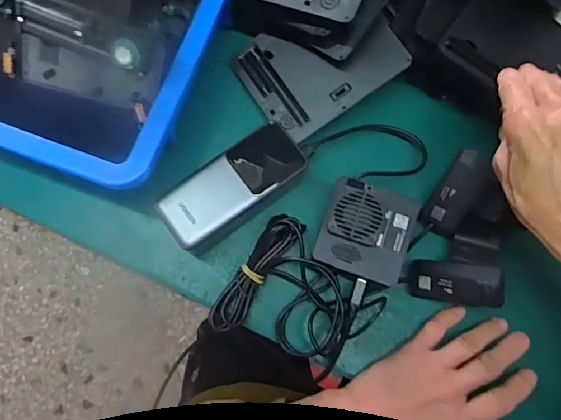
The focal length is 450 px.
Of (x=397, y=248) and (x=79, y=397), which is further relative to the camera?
(x=79, y=397)

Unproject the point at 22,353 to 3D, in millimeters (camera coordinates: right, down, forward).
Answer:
(-661, 369, 1105)

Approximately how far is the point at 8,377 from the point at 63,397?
15.4 cm

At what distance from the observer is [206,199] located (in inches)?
14.45

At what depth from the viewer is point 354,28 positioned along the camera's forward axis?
0.39m

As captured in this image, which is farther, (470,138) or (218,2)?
(470,138)

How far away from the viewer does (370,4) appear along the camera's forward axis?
15.28 inches

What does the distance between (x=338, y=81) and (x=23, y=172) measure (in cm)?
30.3

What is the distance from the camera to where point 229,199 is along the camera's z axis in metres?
0.37

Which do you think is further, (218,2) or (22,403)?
(22,403)

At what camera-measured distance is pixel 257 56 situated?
0.43 m

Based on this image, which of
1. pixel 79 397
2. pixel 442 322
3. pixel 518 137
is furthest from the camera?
pixel 79 397

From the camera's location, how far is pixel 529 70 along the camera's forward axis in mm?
360

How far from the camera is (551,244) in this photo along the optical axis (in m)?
0.31

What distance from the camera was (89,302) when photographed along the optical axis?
1.14 metres

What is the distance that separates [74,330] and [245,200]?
96.7 centimetres

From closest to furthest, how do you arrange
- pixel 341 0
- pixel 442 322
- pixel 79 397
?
1. pixel 341 0
2. pixel 442 322
3. pixel 79 397

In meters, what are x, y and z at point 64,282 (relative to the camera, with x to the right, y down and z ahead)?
(-0.572, 0.193, 1.149)

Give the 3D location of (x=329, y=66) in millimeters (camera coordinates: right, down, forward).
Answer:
(45, -133, 417)

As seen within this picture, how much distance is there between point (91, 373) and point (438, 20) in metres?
1.10

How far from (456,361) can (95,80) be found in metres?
0.37

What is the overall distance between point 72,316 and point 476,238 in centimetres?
106.0

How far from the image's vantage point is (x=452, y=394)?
35.4 centimetres
